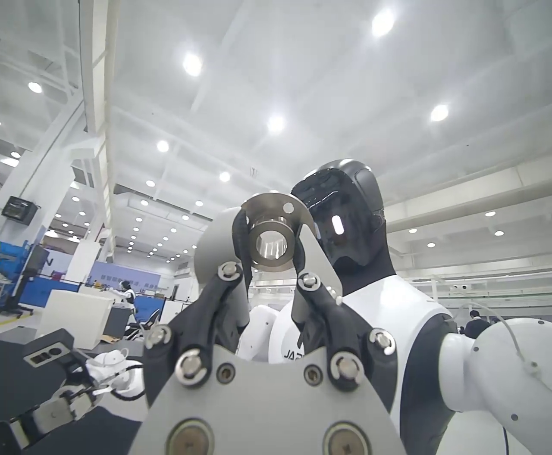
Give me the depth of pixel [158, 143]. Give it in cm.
520.3 centimeters
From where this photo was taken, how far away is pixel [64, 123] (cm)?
415.7 centimeters
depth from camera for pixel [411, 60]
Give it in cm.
300.8 centimeters
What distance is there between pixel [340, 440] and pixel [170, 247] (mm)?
8627 millimeters
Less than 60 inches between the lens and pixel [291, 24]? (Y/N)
N
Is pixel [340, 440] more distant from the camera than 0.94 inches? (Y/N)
Y
